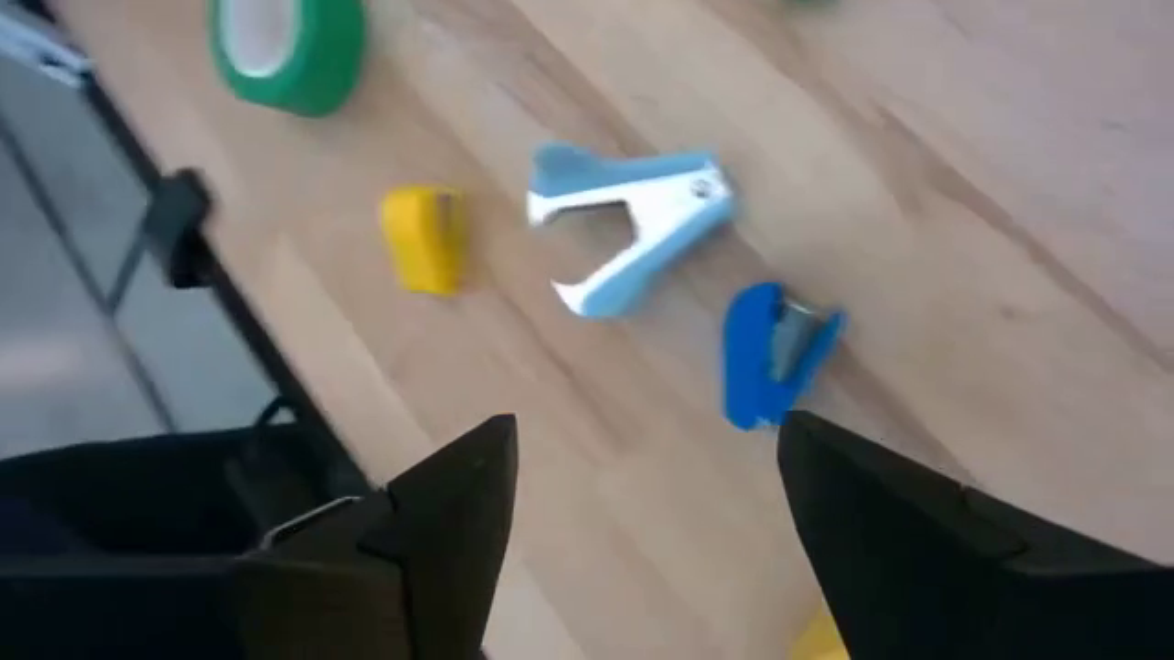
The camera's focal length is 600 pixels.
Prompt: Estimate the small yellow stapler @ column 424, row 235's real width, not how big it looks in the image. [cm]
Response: 2.8 cm

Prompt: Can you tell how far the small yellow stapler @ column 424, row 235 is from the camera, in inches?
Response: 8.0 in

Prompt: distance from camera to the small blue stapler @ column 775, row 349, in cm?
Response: 15.5 cm

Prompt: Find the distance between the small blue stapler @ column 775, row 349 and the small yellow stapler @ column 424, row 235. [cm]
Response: 12.1 cm

